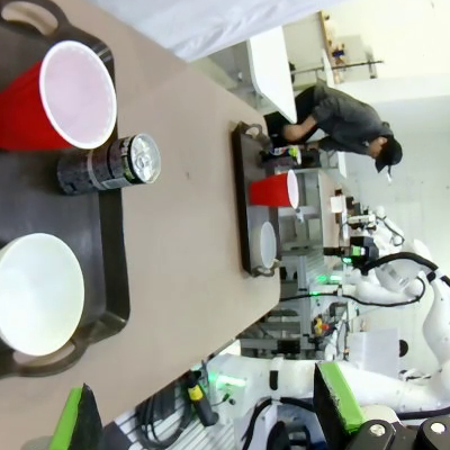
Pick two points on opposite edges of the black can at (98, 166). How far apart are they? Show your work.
Actual span ≈ 12.6 cm
Opposite edges: (56, 174), (159, 156)
Span in pixels = sqrt((159 - 56)^2 + (174 - 156)^2) = 105 px
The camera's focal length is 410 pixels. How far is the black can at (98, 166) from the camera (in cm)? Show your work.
Distance from the camera = focal length * actual span / span in pixels = 410 * 12.6 / 105 = 49.2 cm
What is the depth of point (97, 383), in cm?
53.4
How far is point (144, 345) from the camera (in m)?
0.641
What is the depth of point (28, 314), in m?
0.365
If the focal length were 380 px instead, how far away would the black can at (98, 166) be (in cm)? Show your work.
Distance from the camera = focal length * actual span / span in pixels = 380 * 12.6 / 105 = 45.6 cm
